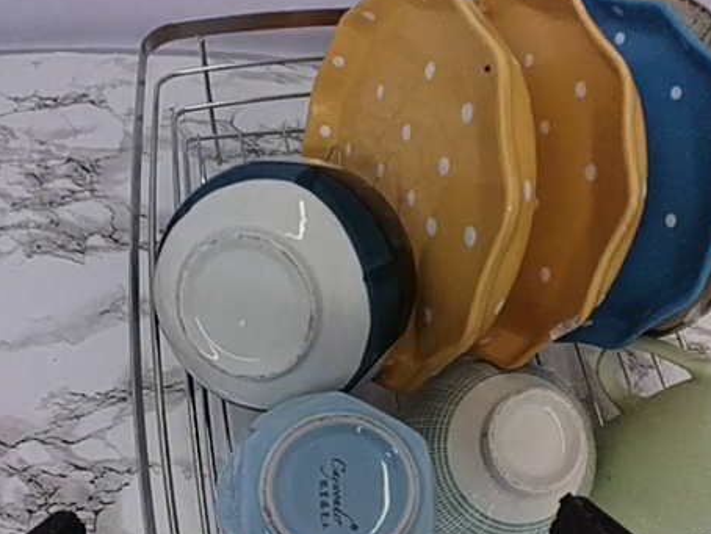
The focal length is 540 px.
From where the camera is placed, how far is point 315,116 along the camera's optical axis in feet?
1.046

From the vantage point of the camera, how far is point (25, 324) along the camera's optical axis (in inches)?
11.74

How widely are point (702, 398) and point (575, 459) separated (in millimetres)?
63

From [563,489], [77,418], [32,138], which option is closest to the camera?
[563,489]

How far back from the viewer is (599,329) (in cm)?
26.3

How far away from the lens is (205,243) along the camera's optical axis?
19.4cm

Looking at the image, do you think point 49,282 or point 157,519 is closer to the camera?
point 157,519

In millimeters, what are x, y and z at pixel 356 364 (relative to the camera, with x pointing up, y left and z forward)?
(-37, 0, 202)

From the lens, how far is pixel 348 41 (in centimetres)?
28.0

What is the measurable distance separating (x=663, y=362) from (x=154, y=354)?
0.339 meters

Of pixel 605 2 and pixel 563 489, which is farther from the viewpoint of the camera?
pixel 605 2

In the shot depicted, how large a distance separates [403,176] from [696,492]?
0.648 ft

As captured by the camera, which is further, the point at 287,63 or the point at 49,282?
the point at 287,63

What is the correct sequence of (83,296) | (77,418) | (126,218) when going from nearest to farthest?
1. (77,418)
2. (83,296)
3. (126,218)

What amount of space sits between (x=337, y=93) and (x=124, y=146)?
0.182 meters

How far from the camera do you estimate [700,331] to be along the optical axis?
14.08 inches

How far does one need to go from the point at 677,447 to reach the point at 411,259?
0.147 m

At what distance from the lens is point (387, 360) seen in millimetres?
241

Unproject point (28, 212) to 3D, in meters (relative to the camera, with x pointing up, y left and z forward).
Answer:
(0.041, 0.236, 0.341)

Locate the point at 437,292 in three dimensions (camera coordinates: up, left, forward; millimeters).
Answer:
(-10, -35, 226)

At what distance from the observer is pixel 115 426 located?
0.905 feet

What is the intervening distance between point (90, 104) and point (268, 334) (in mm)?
325

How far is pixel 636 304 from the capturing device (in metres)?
0.246
